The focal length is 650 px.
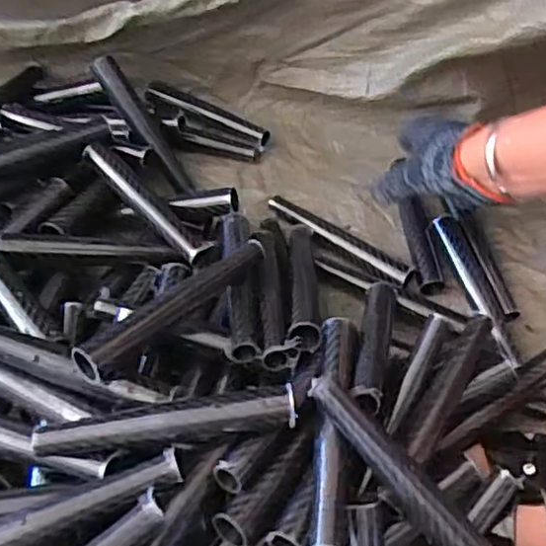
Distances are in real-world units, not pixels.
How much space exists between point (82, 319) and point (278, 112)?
0.312 m

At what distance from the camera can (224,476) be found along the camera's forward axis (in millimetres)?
401

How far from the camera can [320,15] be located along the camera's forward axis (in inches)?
22.27

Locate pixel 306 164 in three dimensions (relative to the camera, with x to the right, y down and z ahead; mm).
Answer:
(34, -110, 652)

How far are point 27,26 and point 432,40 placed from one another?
0.367m

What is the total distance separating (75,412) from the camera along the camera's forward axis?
431mm

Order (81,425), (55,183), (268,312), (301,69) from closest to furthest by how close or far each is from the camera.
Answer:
(81,425), (268,312), (55,183), (301,69)

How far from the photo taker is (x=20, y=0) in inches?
33.17

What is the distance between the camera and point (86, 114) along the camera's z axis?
0.660 meters

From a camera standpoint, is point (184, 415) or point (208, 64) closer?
point (184, 415)

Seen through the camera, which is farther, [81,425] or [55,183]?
[55,183]

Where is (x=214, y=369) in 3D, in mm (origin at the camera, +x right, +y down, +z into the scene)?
(-40, 67, 488)

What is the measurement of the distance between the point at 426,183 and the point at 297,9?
210 millimetres

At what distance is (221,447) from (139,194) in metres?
0.246

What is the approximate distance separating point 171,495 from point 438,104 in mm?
400

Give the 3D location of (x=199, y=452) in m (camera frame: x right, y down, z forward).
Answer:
(-0.041, 0.103, 0.407)

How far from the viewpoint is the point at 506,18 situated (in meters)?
0.483

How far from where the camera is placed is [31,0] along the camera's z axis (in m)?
0.841

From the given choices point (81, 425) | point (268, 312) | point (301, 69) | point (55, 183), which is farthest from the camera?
point (301, 69)

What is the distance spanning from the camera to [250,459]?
404 millimetres

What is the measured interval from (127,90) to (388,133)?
26.0cm

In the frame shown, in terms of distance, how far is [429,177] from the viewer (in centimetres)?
48.4
